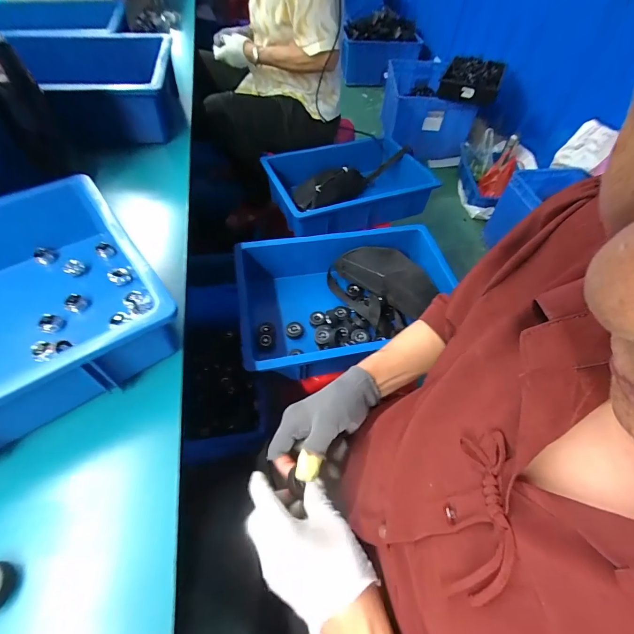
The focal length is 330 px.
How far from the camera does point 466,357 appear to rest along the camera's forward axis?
277 mm

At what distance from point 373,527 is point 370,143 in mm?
1063

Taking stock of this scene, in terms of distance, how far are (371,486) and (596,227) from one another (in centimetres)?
29.2

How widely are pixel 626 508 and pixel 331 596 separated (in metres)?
0.215

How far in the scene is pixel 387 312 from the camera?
0.750 metres

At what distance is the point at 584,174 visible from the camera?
139.3 centimetres

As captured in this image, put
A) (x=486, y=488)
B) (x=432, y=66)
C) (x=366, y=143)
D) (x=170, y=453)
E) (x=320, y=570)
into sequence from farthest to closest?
(x=432, y=66) → (x=366, y=143) → (x=170, y=453) → (x=320, y=570) → (x=486, y=488)

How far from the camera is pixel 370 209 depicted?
3.011 ft

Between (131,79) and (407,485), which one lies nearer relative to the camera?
(407,485)

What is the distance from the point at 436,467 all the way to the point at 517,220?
150.6 centimetres

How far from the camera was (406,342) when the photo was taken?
0.450 meters

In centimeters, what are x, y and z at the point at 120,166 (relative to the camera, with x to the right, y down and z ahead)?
(-39.8, -30.6, 67.7)

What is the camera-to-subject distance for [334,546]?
28.8cm

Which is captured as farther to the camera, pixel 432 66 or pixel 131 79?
pixel 432 66

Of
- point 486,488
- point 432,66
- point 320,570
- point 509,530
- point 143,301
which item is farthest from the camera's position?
point 432,66

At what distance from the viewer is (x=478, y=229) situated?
1639mm

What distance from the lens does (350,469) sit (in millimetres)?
391

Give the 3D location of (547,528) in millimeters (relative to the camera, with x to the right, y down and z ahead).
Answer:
(122, 112, 176)

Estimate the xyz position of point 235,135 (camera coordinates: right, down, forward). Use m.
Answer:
(-0.255, -0.570, 1.048)

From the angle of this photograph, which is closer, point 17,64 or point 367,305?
point 17,64

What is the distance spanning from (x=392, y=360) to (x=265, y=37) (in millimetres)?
935

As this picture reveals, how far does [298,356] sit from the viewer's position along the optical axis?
572mm

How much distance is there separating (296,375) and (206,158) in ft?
2.866
